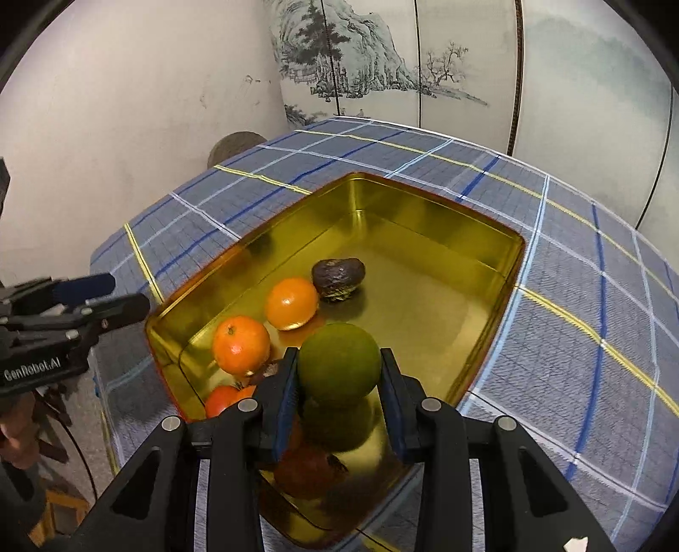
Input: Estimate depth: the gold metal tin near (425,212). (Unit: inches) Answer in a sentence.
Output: The range from the camera to the gold metal tin near (425,212) is 8.6 inches.
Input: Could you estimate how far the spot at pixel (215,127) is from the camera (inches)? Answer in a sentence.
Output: Measured from the camera, the spot at pixel (215,127) is 49.0 inches away.
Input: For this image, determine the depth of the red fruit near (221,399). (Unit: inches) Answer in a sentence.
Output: Measured from the camera, the red fruit near (221,399) is 5.0 inches away.
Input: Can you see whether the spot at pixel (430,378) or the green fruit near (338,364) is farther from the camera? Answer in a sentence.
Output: Looking at the spot at pixel (430,378) and the green fruit near (338,364), the one further back is the spot at pixel (430,378).
